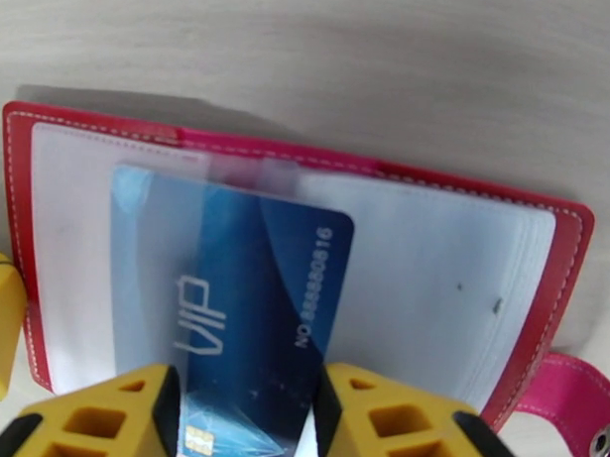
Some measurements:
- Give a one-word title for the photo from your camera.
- Cardholder
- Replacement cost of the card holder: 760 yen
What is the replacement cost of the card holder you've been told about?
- 760 yen
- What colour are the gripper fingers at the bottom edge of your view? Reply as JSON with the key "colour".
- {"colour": "yellow and black"}
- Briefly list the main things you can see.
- VIP card, open holder with clear sleeves, gripper fingers
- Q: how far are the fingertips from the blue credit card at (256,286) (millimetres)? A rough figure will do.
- My estimate: 26mm.
